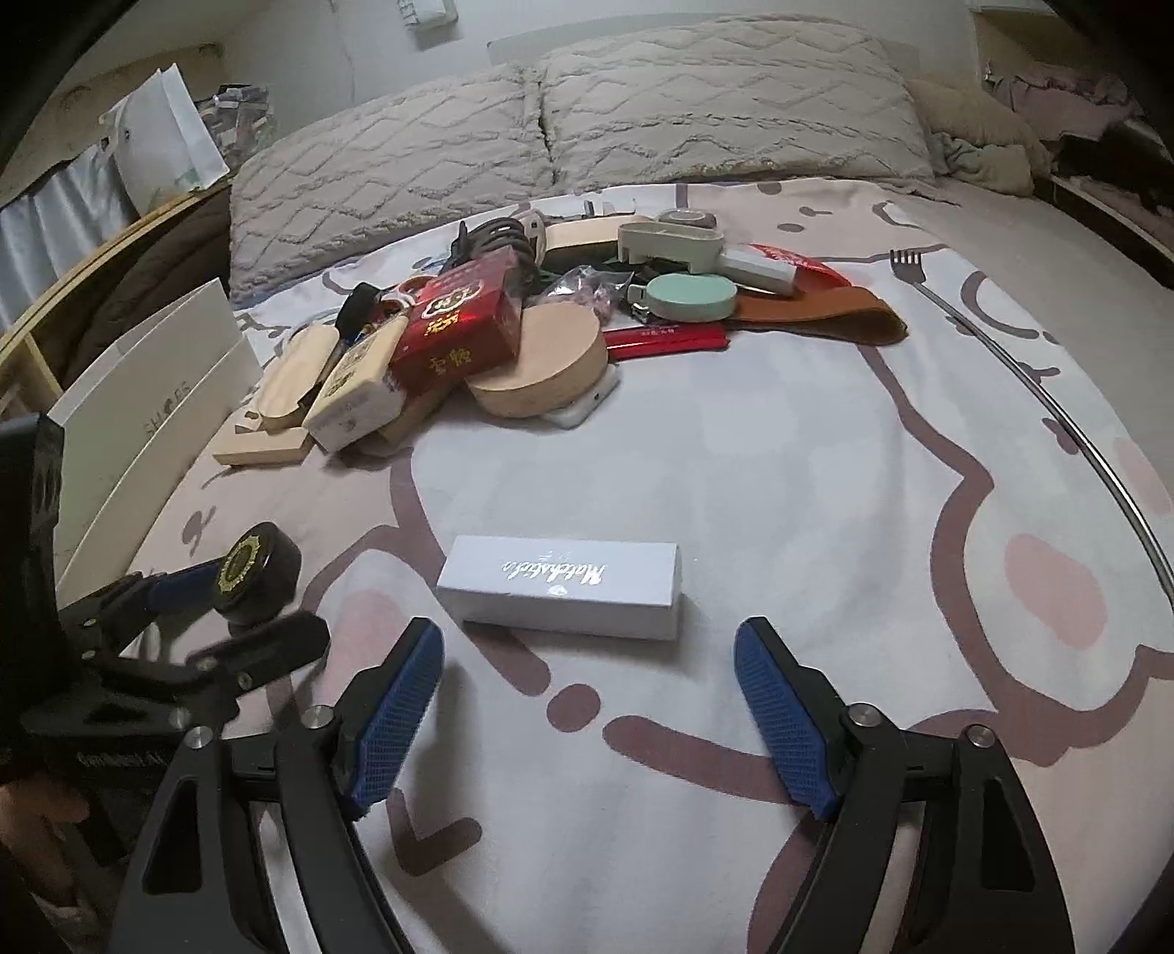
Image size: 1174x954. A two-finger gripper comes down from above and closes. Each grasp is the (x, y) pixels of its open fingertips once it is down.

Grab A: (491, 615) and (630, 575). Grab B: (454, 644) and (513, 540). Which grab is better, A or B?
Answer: B

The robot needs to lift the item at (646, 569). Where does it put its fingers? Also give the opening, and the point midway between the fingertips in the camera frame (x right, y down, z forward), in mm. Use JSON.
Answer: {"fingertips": [[539, 695], [579, 516]], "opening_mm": 59, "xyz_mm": [-8, 25, 126]}

